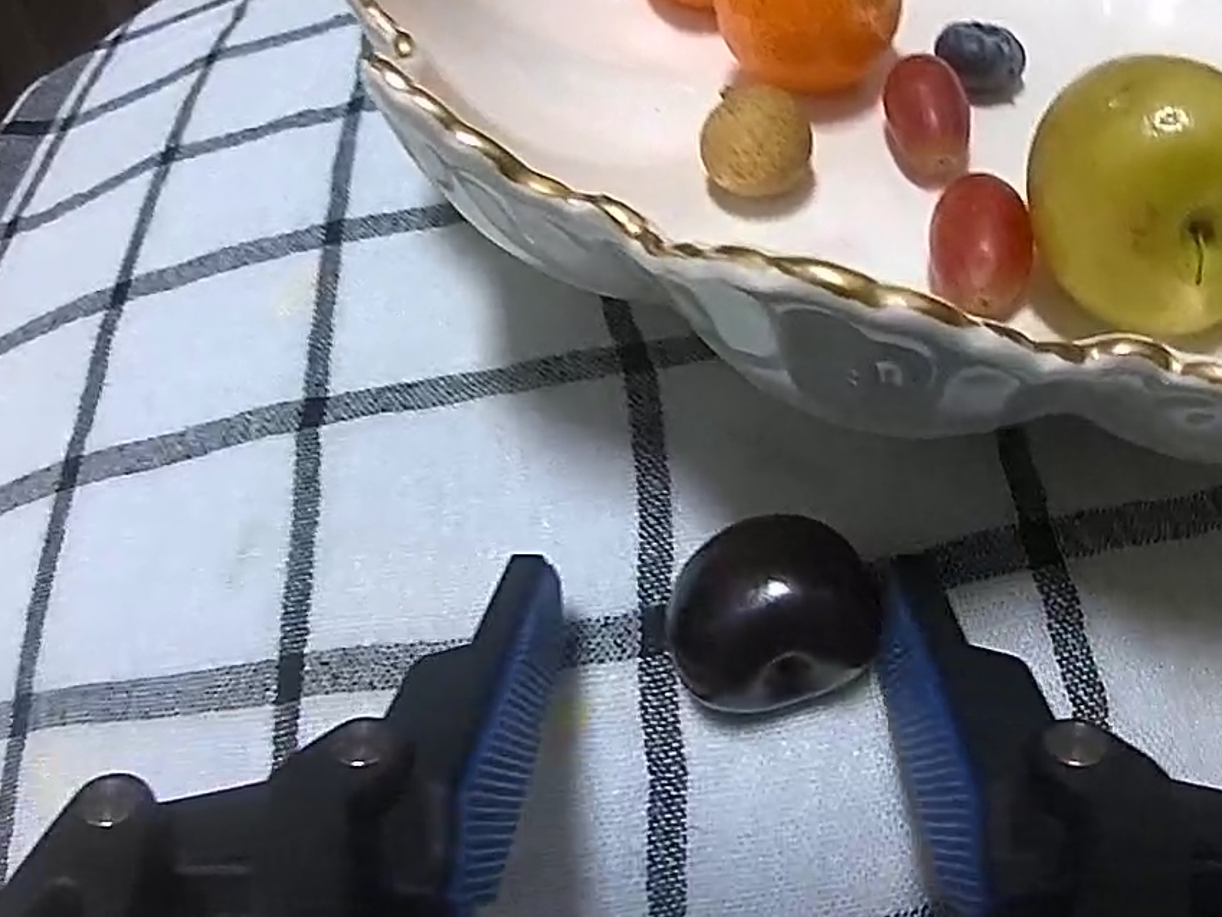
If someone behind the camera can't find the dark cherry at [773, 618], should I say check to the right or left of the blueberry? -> Left.
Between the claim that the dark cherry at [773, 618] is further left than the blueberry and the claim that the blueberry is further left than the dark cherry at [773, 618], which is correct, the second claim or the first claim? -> The first claim.
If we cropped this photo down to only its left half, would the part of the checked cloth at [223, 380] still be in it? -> Yes.
